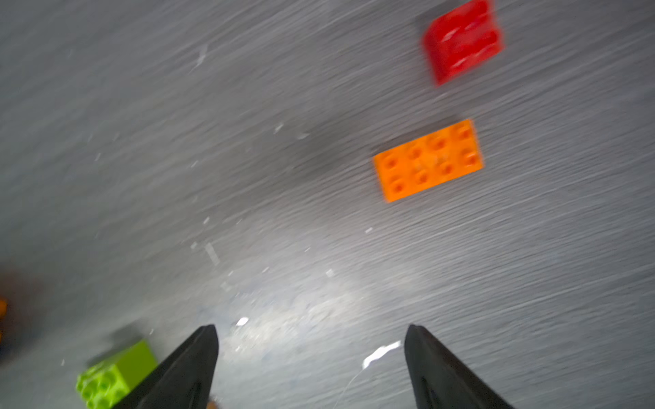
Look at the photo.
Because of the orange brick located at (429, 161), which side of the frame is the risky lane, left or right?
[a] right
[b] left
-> a
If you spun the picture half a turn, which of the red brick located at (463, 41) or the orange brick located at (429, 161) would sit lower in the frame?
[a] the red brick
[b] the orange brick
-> a
